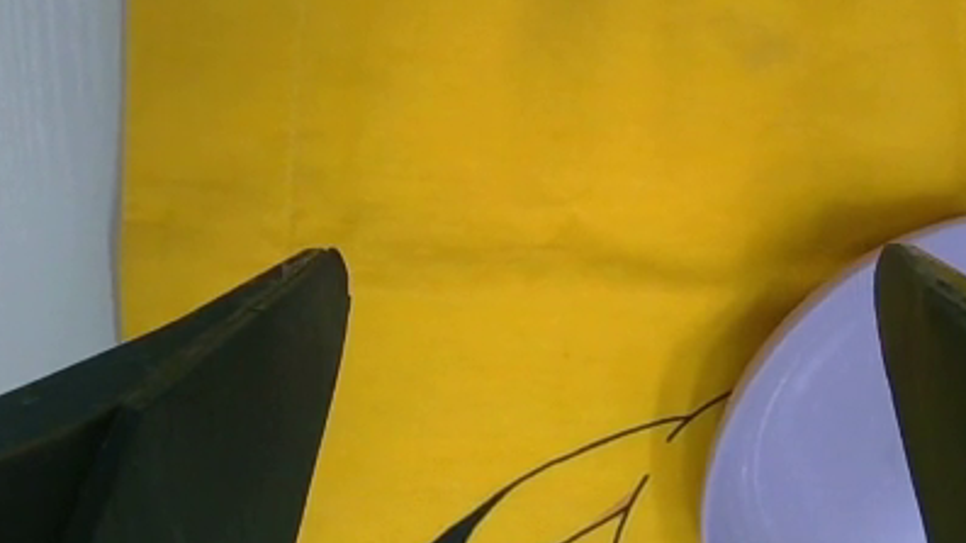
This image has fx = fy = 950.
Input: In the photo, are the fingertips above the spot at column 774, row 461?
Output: Yes.
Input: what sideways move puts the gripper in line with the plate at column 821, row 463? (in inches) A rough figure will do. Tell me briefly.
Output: Best guess: 3 in right.
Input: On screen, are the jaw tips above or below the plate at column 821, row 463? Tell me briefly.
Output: The jaw tips appear above the plate at column 821, row 463 in the photo.
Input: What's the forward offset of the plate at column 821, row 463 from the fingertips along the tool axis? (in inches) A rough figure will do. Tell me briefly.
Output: Approximately 2 in.
